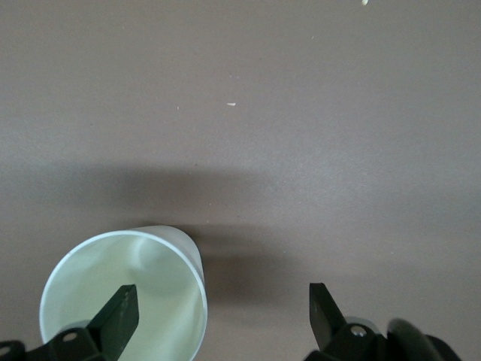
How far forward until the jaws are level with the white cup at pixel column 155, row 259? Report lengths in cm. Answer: ~4.6 cm
